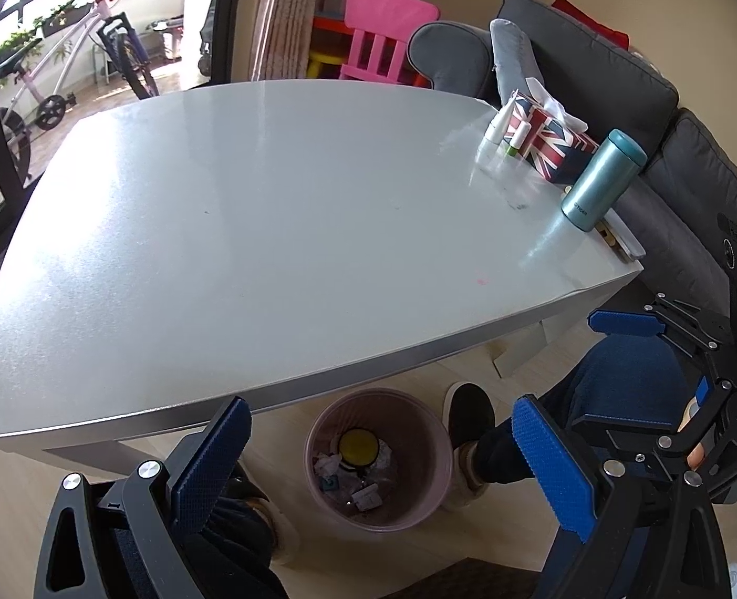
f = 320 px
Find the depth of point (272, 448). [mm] 555 mm
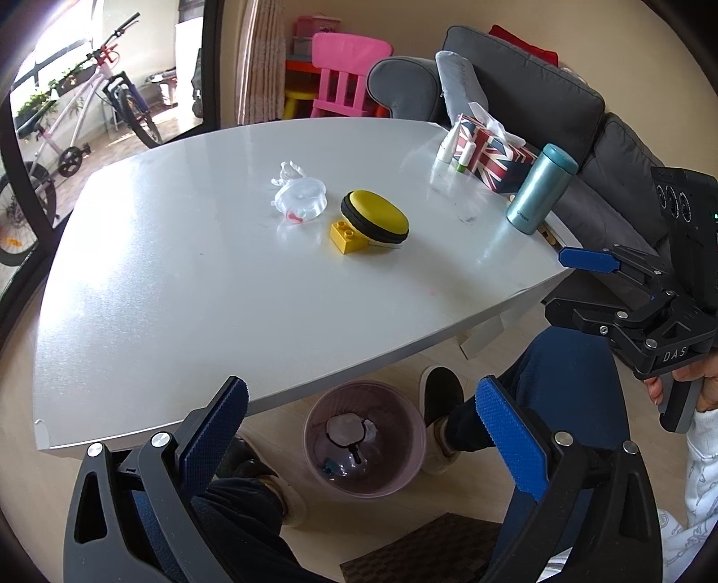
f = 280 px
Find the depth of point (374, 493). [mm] 369 mm
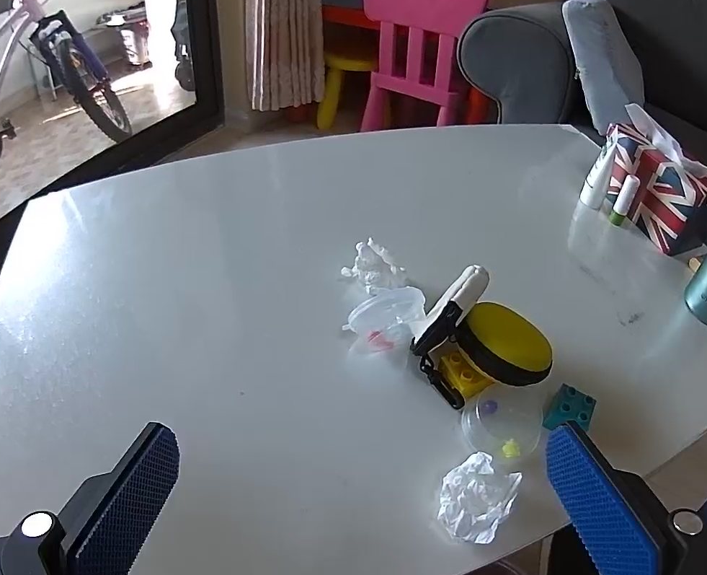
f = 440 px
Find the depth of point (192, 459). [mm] 273 mm
